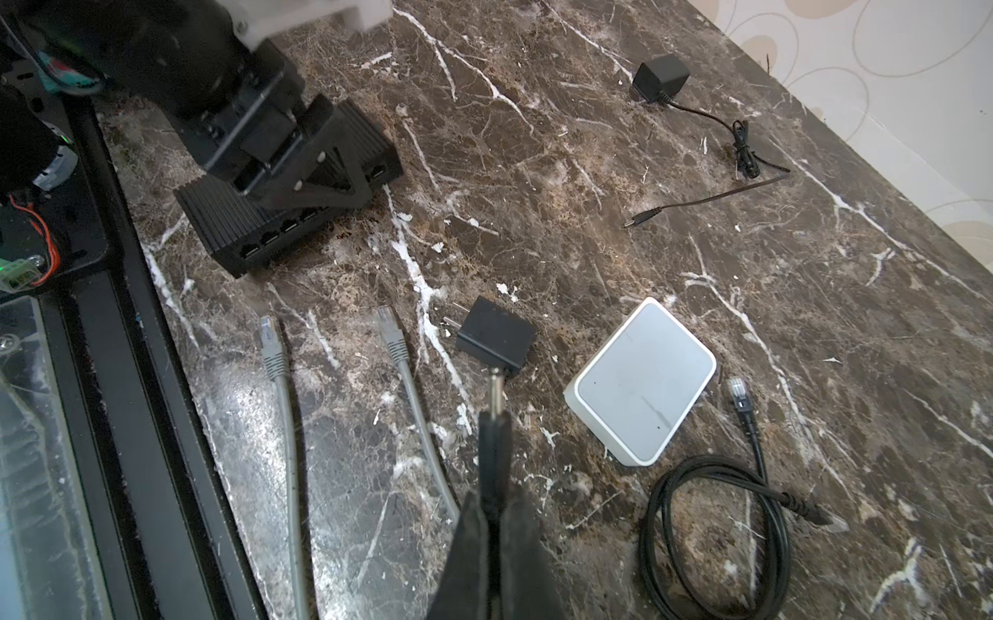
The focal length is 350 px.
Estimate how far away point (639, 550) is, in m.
0.23
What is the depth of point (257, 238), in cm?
23.9
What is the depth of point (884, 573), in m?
0.24
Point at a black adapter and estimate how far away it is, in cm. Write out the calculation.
Location: (663, 74)
Edges: (642, 96), (679, 59)
Apparent size = sqrt((679 - 642)**2 + (96 - 59)**2) = 52 px
Real size ~ 5.7 cm
Depth = focal length * real size / apparent size = 350 * 5.7 / 52 = 38.4 cm
